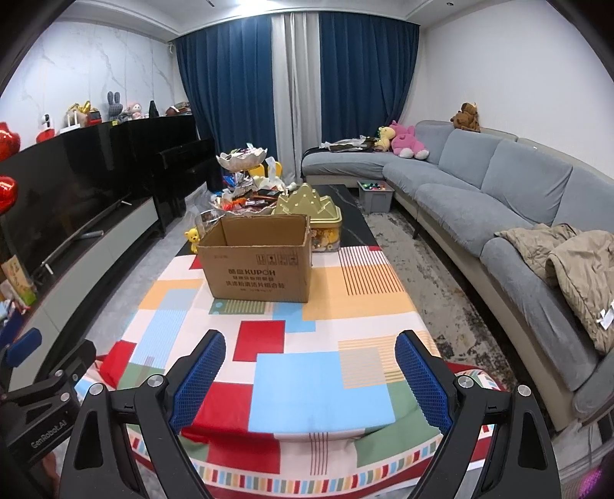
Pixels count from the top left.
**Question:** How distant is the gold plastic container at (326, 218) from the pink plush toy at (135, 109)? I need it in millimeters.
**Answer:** The gold plastic container at (326, 218) lies at a distance from the pink plush toy at (135, 109) of about 2303mm.

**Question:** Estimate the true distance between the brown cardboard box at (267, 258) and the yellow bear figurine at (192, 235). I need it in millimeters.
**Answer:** The estimated distance from the yellow bear figurine at (192, 235) to the brown cardboard box at (267, 258) is 400mm.

